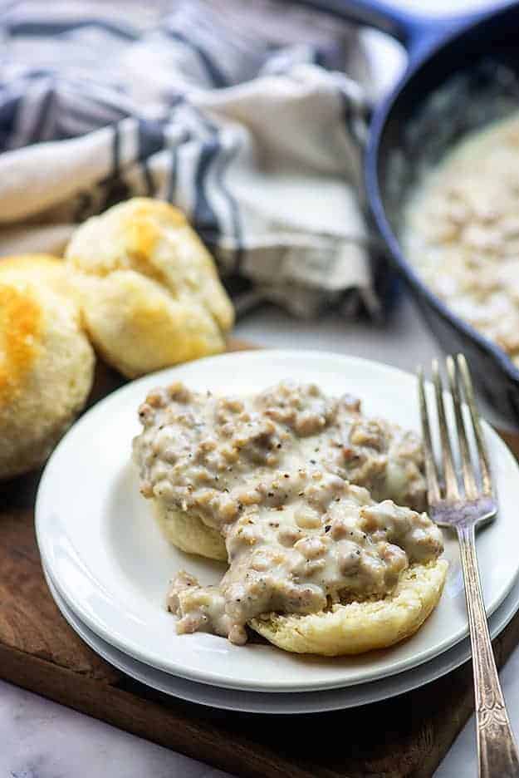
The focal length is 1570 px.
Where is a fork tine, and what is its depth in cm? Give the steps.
Position in the image: (476, 425)
Endpoints: (461, 354), (491, 494)
Size in pixels = sqrt((491 - 461)^2 + (494 - 354)^2) = 143 px
Physical size: about 5.0 cm
Depth = focal length * physical size / size in pixels = 1570 * 5.0 / 143 = 54.9 cm
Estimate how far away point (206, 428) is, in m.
0.531
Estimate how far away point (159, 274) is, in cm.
61.1
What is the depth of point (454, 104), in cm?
76.1
